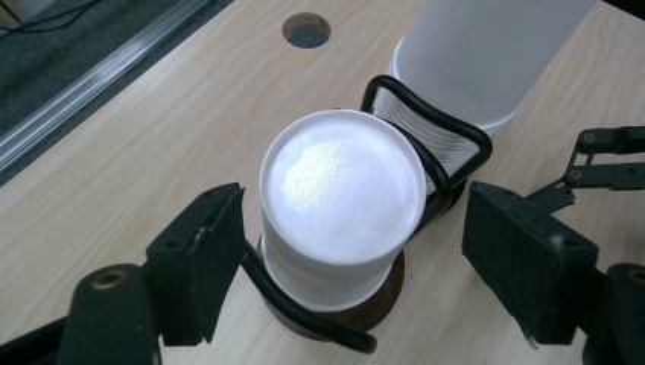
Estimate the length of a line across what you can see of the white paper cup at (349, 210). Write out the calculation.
Actual size ≈ 5.3 cm
Opposite edges: (263, 210), (422, 210)
Size in the image = 422 - 263 = 159 px
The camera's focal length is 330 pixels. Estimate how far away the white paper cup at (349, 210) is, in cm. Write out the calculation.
Distance from the camera = focal length * actual size / size in the image = 330 * 5.3 / 159 = 11.0 cm
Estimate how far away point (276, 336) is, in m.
0.227
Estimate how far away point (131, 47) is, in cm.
110.3
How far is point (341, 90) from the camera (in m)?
0.311
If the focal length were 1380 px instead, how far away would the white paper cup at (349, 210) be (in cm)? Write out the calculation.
Distance from the camera = focal length * actual size / size in the image = 1380 * 5.3 / 159 = 46.0 cm
